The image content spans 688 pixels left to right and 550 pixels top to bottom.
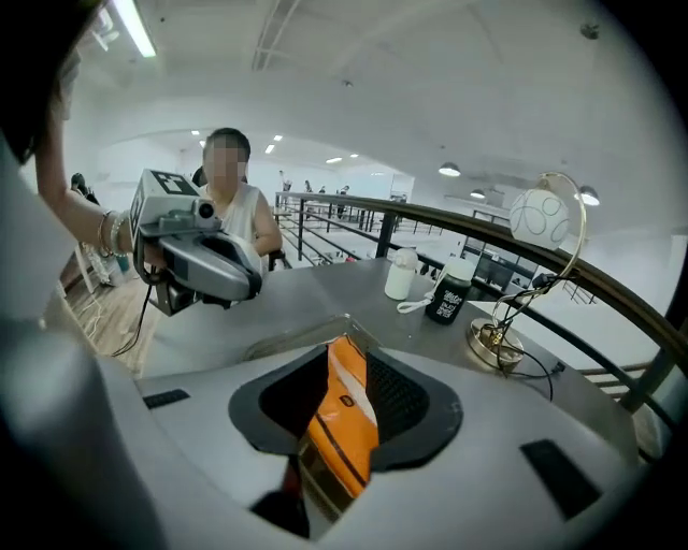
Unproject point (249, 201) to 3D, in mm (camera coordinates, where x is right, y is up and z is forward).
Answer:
(-418, 306, 636)

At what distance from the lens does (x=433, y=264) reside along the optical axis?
0.714 m

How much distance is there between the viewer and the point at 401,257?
39.1 centimetres

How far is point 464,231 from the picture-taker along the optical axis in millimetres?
541

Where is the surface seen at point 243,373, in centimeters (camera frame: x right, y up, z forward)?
(-4.2, -4.3, 5.5)

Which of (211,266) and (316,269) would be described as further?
(316,269)

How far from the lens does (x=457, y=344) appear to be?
29.6 centimetres

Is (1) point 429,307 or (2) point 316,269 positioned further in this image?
(2) point 316,269

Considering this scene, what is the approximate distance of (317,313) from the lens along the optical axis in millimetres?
346

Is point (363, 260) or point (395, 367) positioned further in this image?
point (363, 260)

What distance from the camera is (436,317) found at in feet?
1.163

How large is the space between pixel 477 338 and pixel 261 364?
41.6 centimetres

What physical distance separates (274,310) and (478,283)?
27.68 inches

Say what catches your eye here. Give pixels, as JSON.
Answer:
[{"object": "orange pack", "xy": [344, 420]}]

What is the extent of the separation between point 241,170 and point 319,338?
0.689 metres

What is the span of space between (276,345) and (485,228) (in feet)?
2.344

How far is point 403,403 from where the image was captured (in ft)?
0.223

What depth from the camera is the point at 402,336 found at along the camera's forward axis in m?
0.310
